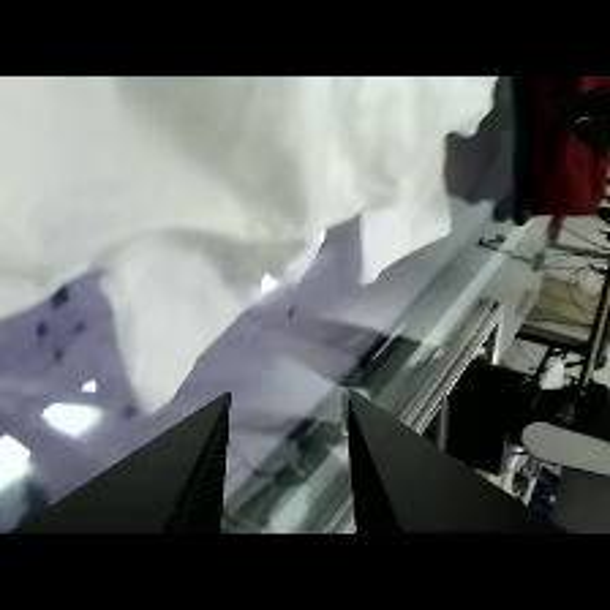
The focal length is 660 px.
1. Identify the one closer to the camera: the spot at pixel x=251, y=295 or the spot at pixel x=88, y=379. Answer in a sentence.
The nearer to the camera, of the spot at pixel x=251, y=295 and the spot at pixel x=88, y=379, is the spot at pixel x=88, y=379.
2. How far away from the viewer does the spot at pixel x=311, y=398 sit? Answer in a sentence.
The spot at pixel x=311, y=398 appears at a camera distance of 52.1 cm.
3. How far into the scene is the spot at pixel x=42, y=377, counting from the camera? Answer in a sentence.
From the viewpoint of this photo, the spot at pixel x=42, y=377 is 27.3 cm away.
4. Out of the spot at pixel x=17, y=480 and the spot at pixel x=164, y=388, which is closer in? Answer in a sentence.
Weighing the spot at pixel x=17, y=480 against the spot at pixel x=164, y=388 for camera distance, the nearer is the spot at pixel x=17, y=480.
5. What's the length of the vector from the spot at pixel x=42, y=377 to the spot at pixel x=311, y=398? Answer in a sentence.
The spot at pixel x=42, y=377 and the spot at pixel x=311, y=398 are 28.0 cm apart.
6. How far does the spot at pixel x=110, y=268 lie from the point of view of this shot? Answer in a sentence.
The estimated depth of the spot at pixel x=110, y=268 from the camera is 27.2 cm.
7. How far apart, point to point, are the spot at pixel x=110, y=268 and the spot at pixel x=251, y=295? Answer in a sentence.
A string stretched from the spot at pixel x=110, y=268 to the spot at pixel x=251, y=295 would measure 11.8 cm.
